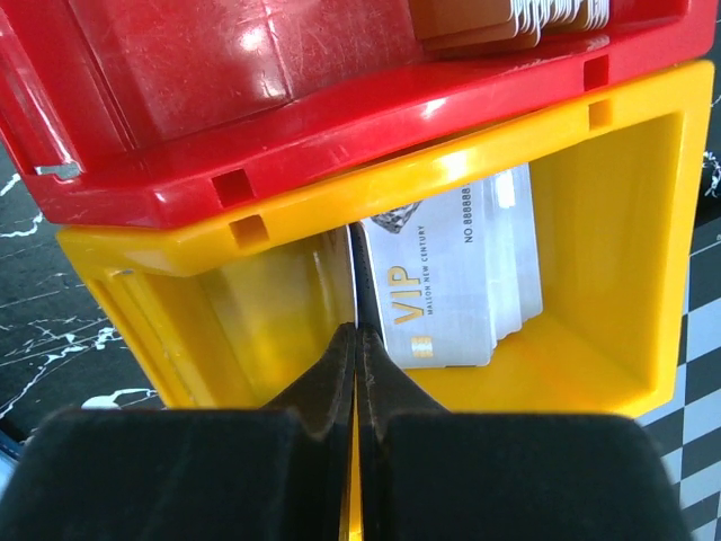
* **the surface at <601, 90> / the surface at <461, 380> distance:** 114 millimeters.
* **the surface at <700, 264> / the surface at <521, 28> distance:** 179 millimeters.
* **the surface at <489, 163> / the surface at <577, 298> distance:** 99 millimeters.
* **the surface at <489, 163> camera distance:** 104 millimeters.
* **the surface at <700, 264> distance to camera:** 221 millimeters.
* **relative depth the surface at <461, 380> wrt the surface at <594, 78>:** 71 millimeters.
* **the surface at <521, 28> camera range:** 113 millimeters.
